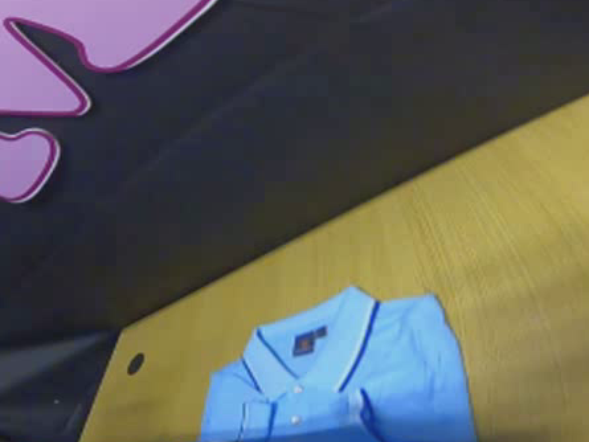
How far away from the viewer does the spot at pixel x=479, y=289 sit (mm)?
330 millimetres
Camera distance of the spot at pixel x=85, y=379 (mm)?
598 millimetres
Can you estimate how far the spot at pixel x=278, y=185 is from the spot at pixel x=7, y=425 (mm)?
730 millimetres
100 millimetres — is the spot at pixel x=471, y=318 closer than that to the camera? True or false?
False
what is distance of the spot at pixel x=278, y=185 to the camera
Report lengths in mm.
468 millimetres
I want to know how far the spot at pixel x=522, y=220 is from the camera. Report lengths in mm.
349 millimetres
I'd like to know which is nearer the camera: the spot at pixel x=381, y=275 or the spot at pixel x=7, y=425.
The spot at pixel x=381, y=275
